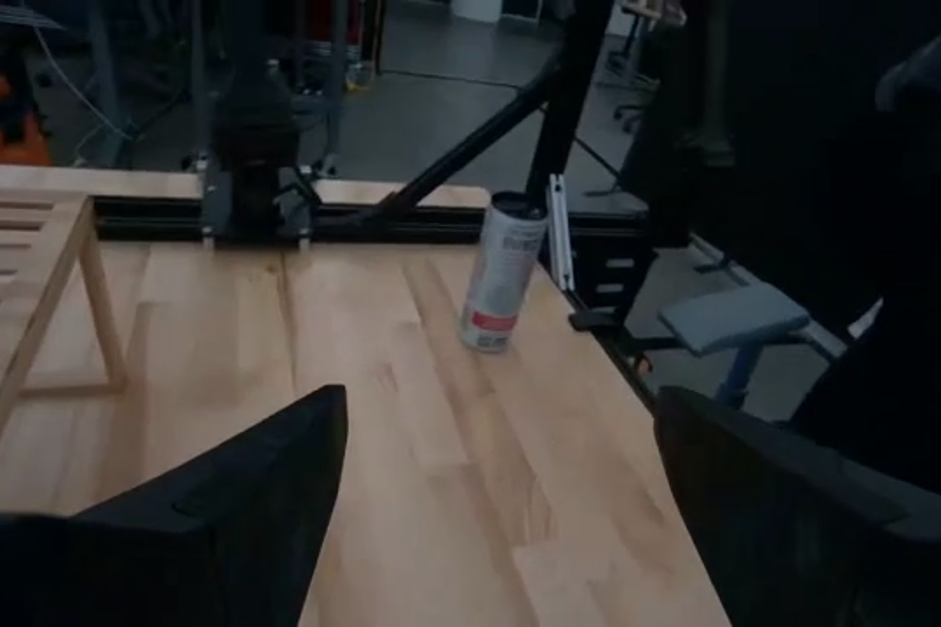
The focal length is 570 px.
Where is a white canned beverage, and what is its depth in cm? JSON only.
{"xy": [516, 220], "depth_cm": 49.4}
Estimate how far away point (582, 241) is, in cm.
80.8
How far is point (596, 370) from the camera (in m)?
0.597
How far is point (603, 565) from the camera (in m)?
0.411
